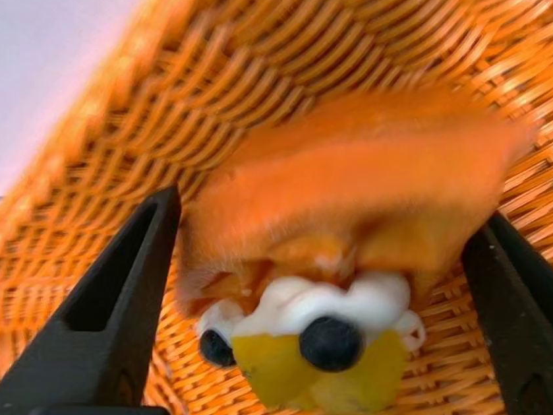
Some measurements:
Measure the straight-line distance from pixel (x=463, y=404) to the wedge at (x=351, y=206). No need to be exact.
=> 10 centimetres.
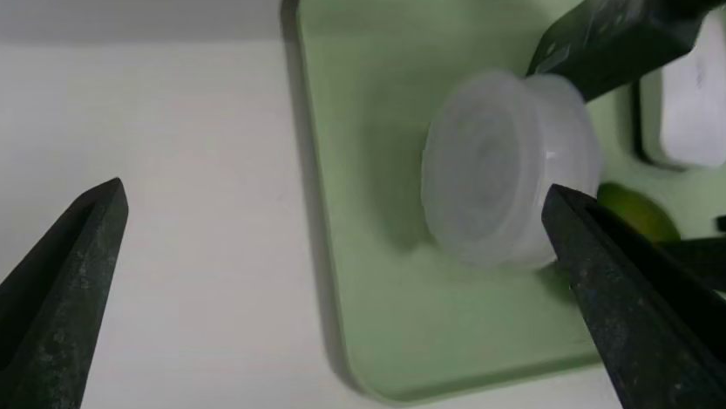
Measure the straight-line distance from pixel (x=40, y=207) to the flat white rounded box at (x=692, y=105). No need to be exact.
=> 42 centimetres.
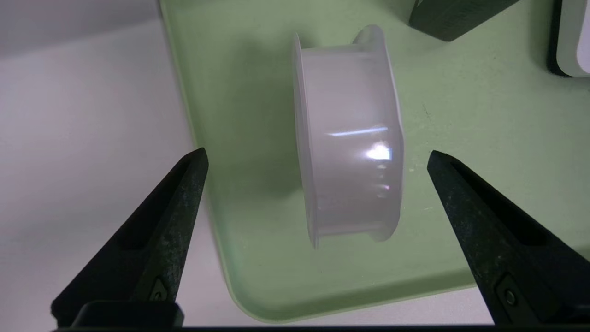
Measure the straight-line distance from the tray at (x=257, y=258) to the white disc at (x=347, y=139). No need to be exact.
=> 14 centimetres.
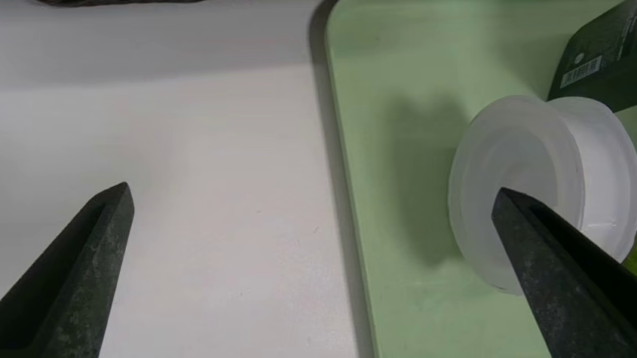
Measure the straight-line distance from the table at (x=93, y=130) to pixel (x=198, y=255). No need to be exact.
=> 10 centimetres.
